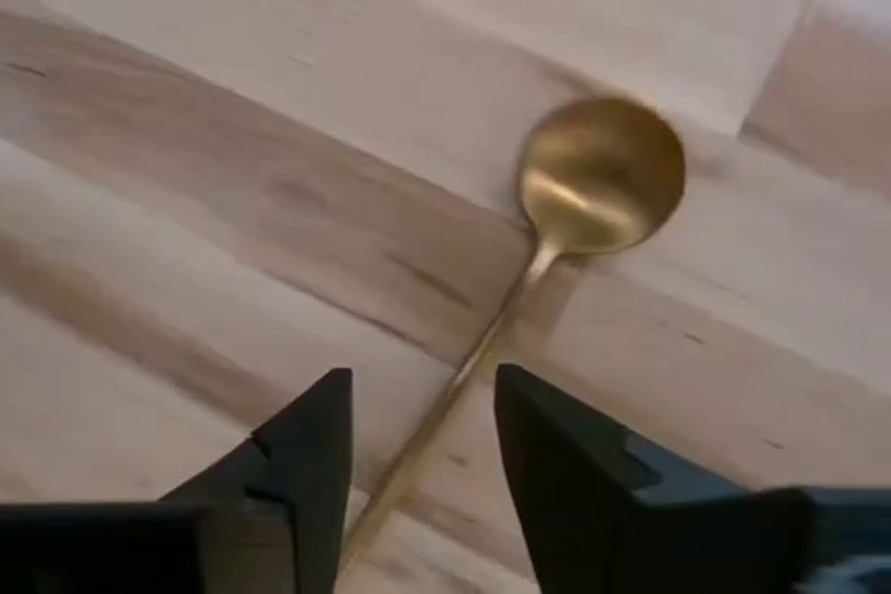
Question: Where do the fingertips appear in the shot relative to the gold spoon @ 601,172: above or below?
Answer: Below

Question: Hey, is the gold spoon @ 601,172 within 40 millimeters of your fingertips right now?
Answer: No

